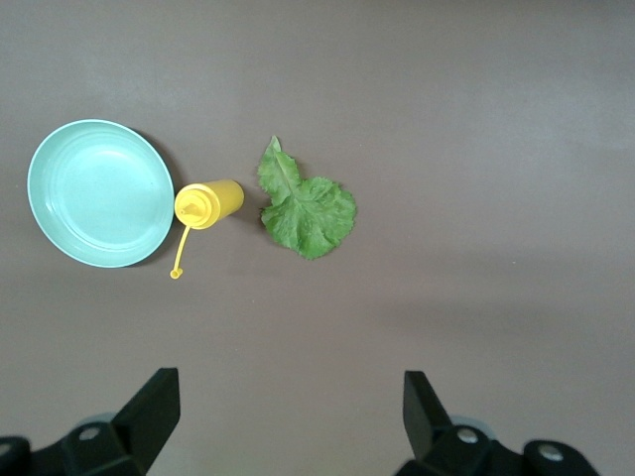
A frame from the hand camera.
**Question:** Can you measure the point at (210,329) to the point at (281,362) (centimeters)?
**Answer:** Roughly 11.7 centimeters.

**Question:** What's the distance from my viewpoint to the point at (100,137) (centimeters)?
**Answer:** Roughly 50.9 centimeters.

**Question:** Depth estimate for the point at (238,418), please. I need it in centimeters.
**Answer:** Roughly 60.8 centimeters.

